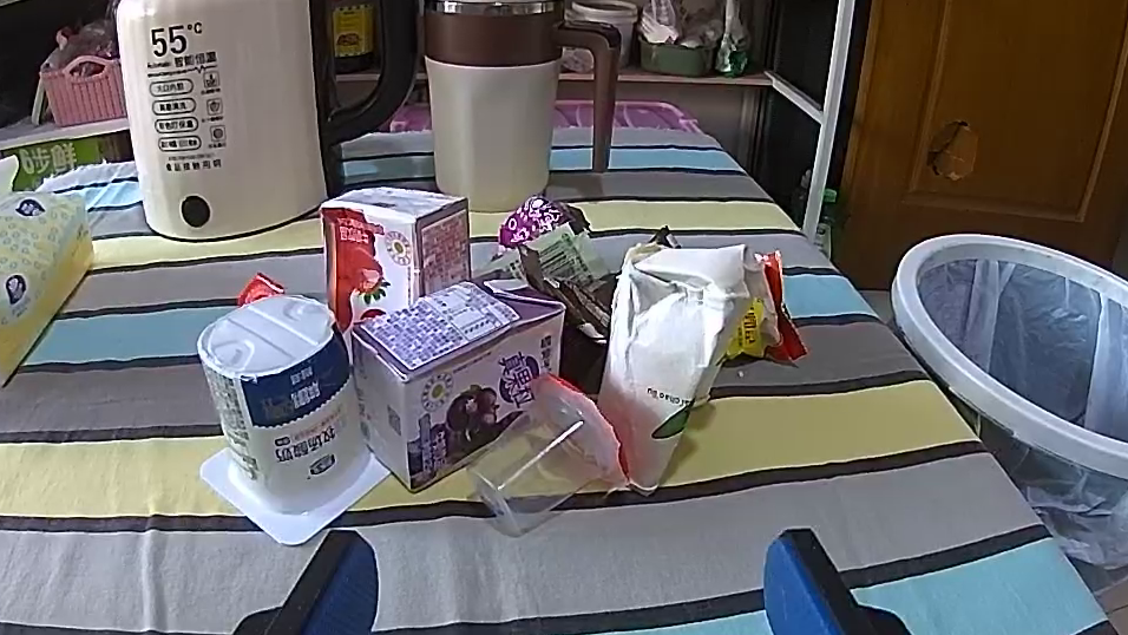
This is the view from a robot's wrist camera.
- If you resized a life-size image of the white yogurt cup seen at column 273, row 358 to match the actual dimensions of the kettle seen at column 227, row 54, would you be shrinking it? Return JSON.
- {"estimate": "no"}
- Cropping in from just one edge, from which edge, top or bottom, would the white pouch seen at column 679, row 305 survive longer than the kettle seen at column 227, row 54? Return JSON.
- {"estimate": "top"}
- Suppose two copies of the kettle seen at column 227, row 54 slid sideways at the same speed in opposite directions. Which way, right or left, is the one that exits the photo last going? Return JSON.
- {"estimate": "right"}
- As the camera sees it, on which side, left or right, is the kettle seen at column 227, row 54 free to be touched without a sideways swipe also catching the white pouch seen at column 679, row 305? Return JSON.
- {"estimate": "left"}
- Is it accurate to tell a viewer of this photo that the white yogurt cup seen at column 273, row 358 sits on the left side of the white pouch seen at column 679, row 305? Return JSON.
- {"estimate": "yes"}
- Using clock directions with 12 straight ahead, is the white yogurt cup seen at column 273, row 358 nearer 9 o'clock or 3 o'clock for someone in front of the camera facing it? Return JSON.
- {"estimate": "3 o'clock"}
